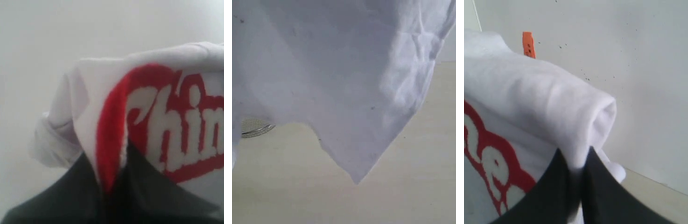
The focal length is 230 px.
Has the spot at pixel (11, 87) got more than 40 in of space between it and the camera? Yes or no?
No.

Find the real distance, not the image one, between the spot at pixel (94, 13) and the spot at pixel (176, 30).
8.9 in.

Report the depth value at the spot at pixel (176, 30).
24.3 in.

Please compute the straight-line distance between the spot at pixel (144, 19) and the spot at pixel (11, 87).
15.1 in.

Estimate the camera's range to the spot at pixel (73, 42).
22.3 in.

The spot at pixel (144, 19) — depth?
24.2 in.

